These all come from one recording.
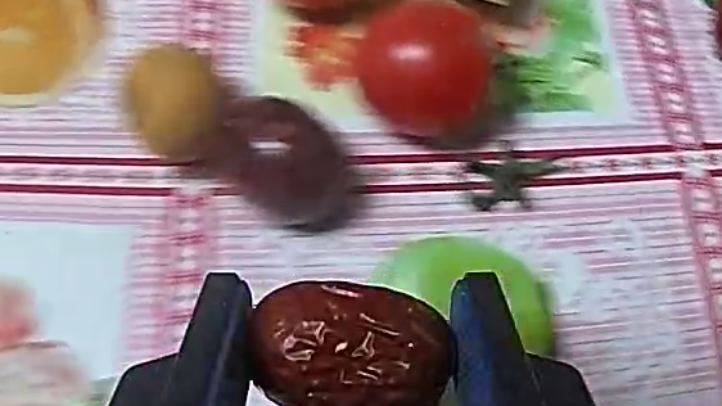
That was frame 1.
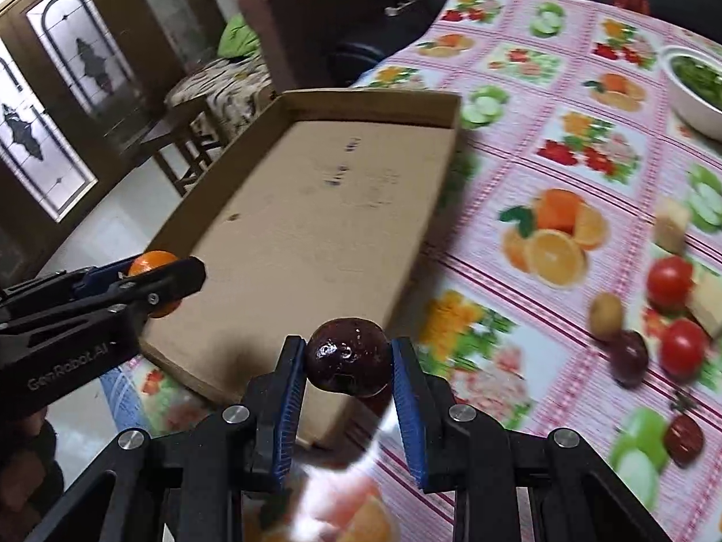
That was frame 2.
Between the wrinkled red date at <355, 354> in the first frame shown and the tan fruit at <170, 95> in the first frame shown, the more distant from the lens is the tan fruit.
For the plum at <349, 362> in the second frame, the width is 2.8cm.
